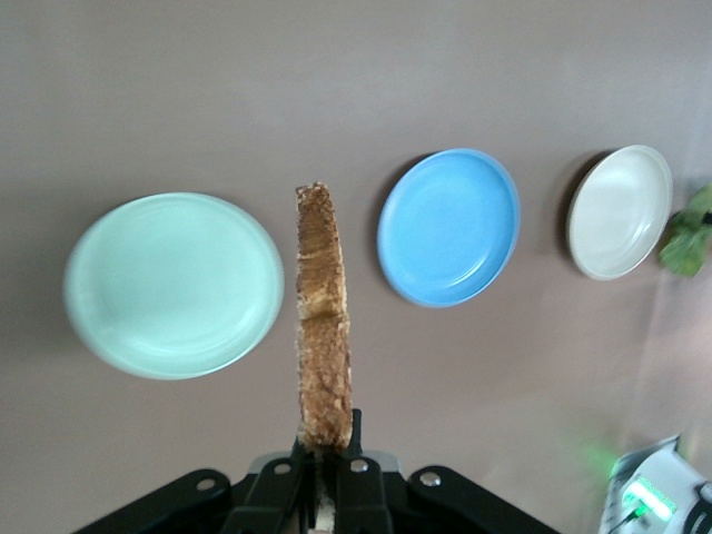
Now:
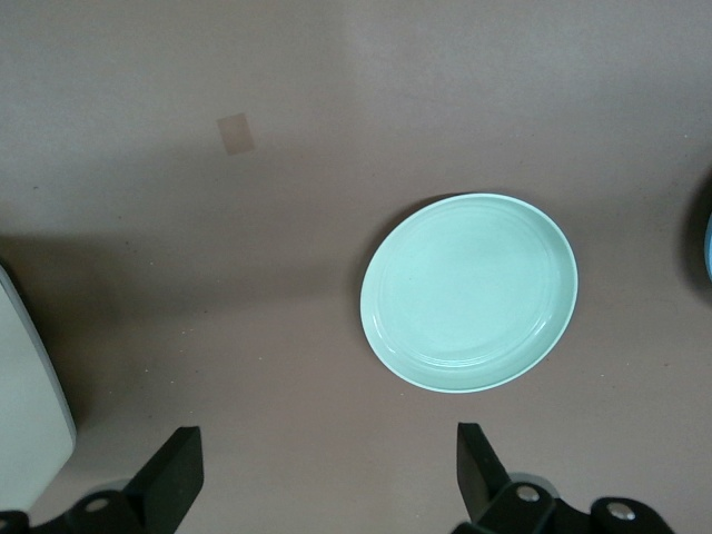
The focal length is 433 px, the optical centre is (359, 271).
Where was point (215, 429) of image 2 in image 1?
out of view
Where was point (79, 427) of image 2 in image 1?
out of view
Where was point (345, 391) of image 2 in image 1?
[67, 388]
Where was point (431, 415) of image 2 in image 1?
[163, 406]
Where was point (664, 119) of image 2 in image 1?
[336, 149]
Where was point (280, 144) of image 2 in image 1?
out of view
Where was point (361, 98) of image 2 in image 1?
[62, 103]
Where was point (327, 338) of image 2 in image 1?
[42, 333]
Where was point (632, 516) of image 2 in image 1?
on the gripper
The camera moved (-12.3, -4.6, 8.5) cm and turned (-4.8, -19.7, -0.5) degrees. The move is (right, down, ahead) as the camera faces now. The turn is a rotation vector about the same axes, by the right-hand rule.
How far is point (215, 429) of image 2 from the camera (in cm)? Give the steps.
Match in image 1: out of view, so can't triangulate
Depth by eye ≈ 46.0 cm
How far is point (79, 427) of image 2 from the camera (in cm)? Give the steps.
Match in image 1: out of view, so can't triangulate
Depth by eye ≈ 45.0 cm
